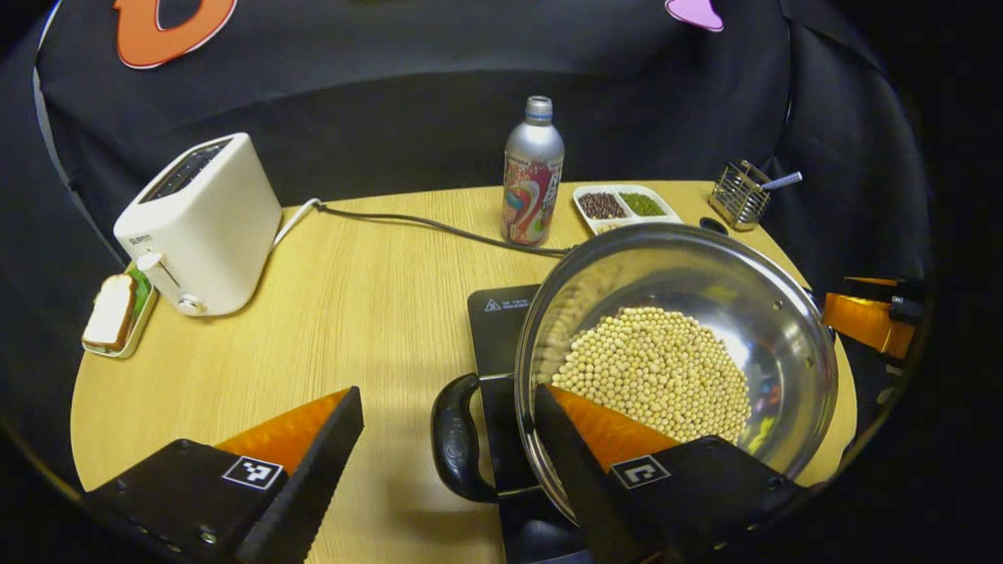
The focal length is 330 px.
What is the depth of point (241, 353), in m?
0.282
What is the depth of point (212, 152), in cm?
31.5
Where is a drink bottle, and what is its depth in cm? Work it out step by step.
Position in the image: (532, 188)
Opposite edges: (504, 169), (562, 172)
Size in pixels = √((562 − 504)² + (172 − 169)²) = 58 px
Physical size ≈ 5.7 cm
Distance from the camera = focal length × physical size / size in pixels = 330 × 5.7 / 58 = 32.4 cm
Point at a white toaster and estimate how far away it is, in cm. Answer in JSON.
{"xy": [204, 224], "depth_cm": 25.4}
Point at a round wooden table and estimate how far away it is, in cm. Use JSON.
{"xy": [312, 344], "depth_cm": 29.6}
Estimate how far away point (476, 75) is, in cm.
45.9
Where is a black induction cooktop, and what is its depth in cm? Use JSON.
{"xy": [504, 318], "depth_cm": 24.6}
